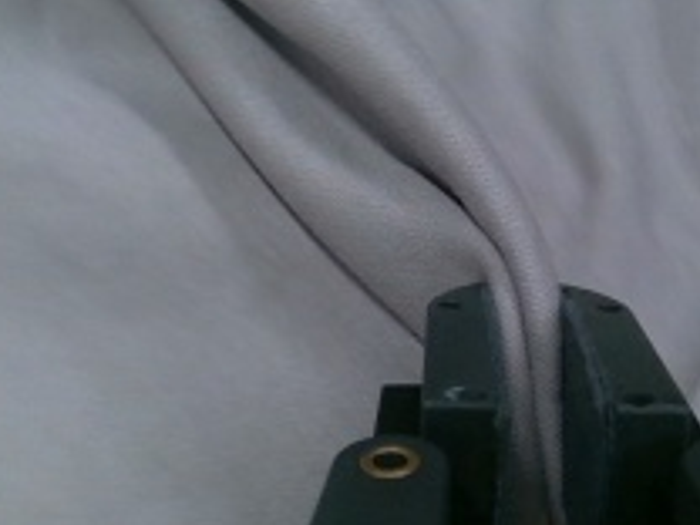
The camera is separated from point (257, 92) by 18.1 centimetres.
Point (89, 247) lies at roughly 17.6 centimetres from the camera.
The distance from the camera to point (698, 456) comes out to 6.4 centimetres.
The 3D distance between point (516, 112) and point (89, 247) comes to 11.9 centimetres.
Behind point (99, 456), at a greater camera distance, sits point (516, 112), by 6.8 centimetres.
